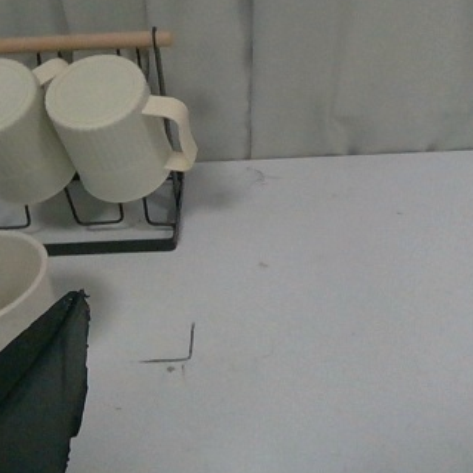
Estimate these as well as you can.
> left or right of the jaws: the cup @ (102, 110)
left
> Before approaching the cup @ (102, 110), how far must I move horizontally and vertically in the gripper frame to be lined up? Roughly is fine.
left: 0.12 metres and down: 0.11 metres
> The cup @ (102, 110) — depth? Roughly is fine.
0.42 metres
